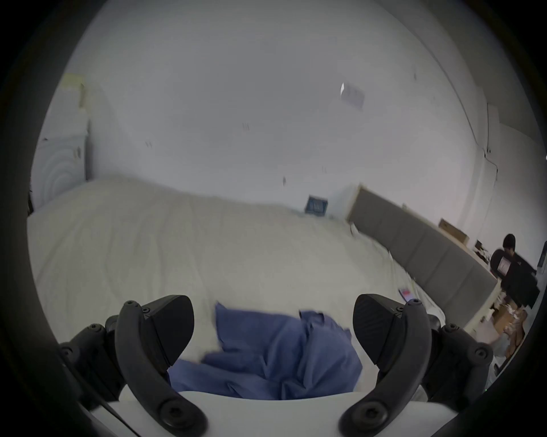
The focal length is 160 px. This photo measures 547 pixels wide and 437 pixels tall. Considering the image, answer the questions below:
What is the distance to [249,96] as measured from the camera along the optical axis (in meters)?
0.827

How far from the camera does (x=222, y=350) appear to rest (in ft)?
0.823

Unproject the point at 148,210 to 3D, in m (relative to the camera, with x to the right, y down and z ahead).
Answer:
(-0.634, -0.042, 0.657)

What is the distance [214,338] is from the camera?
271 millimetres

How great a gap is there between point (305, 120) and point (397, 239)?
0.949m

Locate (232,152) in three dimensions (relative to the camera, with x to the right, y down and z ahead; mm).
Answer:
(-266, -428, 958)

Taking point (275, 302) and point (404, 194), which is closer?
point (275, 302)

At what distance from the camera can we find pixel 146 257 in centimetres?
39.7

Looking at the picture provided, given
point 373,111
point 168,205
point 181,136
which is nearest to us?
point 168,205

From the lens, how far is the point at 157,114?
747 mm

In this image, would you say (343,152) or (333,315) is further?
(343,152)

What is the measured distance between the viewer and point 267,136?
952 mm

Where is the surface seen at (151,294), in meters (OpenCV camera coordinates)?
(-0.307, 0.189, 0.298)

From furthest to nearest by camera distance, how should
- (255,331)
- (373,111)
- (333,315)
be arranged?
(373,111) > (333,315) > (255,331)

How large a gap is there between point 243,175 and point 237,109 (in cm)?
44.3

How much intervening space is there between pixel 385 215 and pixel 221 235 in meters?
0.974

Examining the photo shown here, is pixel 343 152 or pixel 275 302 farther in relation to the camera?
pixel 343 152

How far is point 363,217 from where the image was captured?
1.086 m

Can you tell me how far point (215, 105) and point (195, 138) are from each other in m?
0.247

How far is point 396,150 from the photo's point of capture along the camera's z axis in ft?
3.620

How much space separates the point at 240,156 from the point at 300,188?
0.464 metres

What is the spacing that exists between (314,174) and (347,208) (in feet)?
1.342

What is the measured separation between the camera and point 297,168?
106.2 cm
